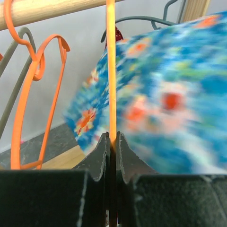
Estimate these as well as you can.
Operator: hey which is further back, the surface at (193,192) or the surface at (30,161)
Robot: surface at (30,161)
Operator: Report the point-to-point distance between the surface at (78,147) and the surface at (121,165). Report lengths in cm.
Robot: 66.3
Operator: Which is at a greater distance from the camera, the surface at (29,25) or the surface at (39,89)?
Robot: surface at (39,89)
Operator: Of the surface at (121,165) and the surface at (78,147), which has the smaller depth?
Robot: surface at (121,165)
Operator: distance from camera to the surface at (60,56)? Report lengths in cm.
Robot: 61.1
